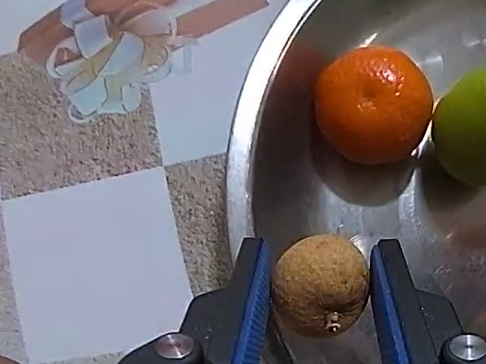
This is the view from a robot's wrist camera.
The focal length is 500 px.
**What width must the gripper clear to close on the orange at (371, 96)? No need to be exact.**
About 4 centimetres.

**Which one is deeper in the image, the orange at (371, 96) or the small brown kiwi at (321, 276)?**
My answer is the orange.

